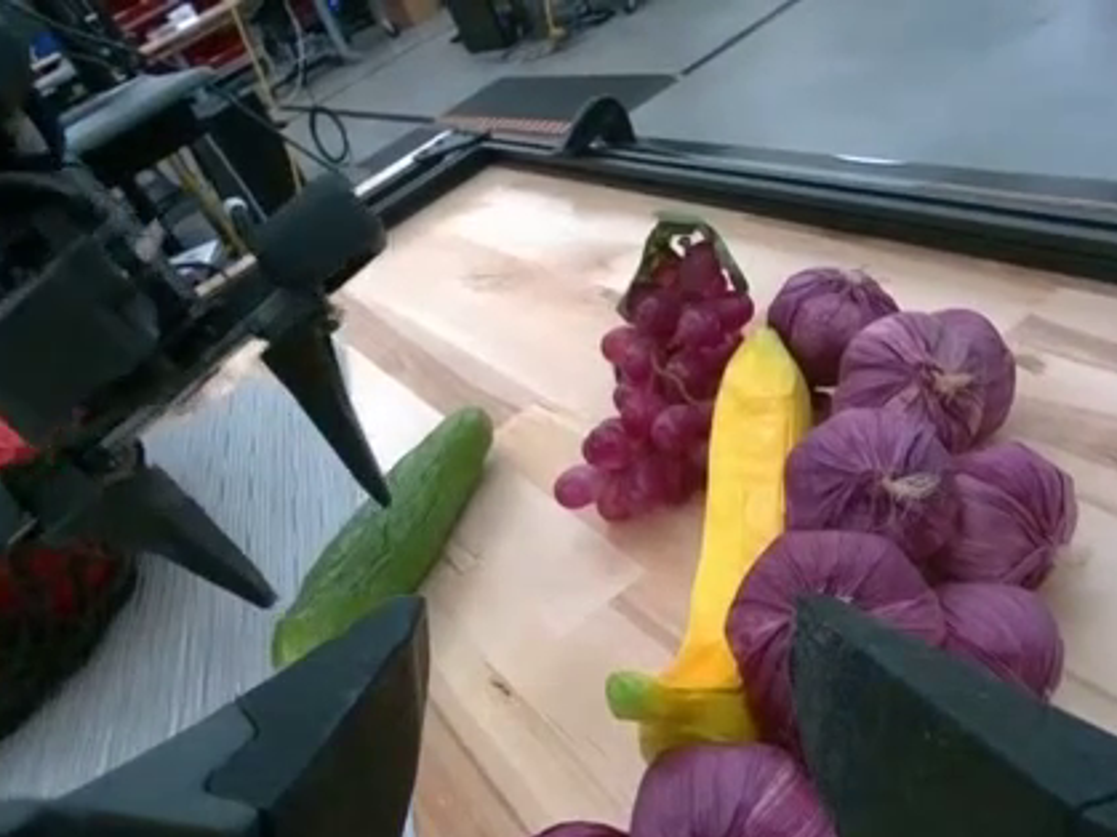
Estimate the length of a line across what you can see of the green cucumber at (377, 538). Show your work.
Physical size ≈ 4.3 cm
Edges: (351, 516), (425, 577)
Size in the image = sqrt((425 - 351)^2 + (577 - 516)^2) = 96 px
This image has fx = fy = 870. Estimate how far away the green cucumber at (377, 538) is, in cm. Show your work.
Distance = focal length * physical size / size in the image = 870 * 4.3 / 96 = 39.0 cm
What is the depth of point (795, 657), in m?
0.104
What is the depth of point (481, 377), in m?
0.505
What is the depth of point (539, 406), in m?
0.459
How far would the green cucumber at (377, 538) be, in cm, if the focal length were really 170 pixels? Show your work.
Distance = focal length * physical size / size in the image = 170 * 4.3 / 96 = 7.6 cm
